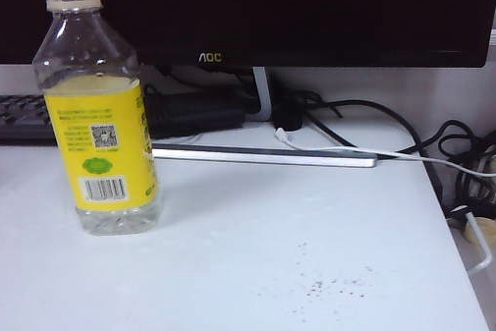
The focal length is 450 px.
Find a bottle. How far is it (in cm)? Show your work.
Position in the image: (84, 64)
Edges: (51, 119), (141, 97)
Span in pixels = √((141 − 51)² + (119 − 97)²) = 93 px
Actual span ≈ 5.9 cm
Depth = focal length × actual span / span in pixels = 450 × 5.9 / 93 = 28.5 cm
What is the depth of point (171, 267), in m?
0.30
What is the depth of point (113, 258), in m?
0.31
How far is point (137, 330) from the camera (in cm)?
25.4
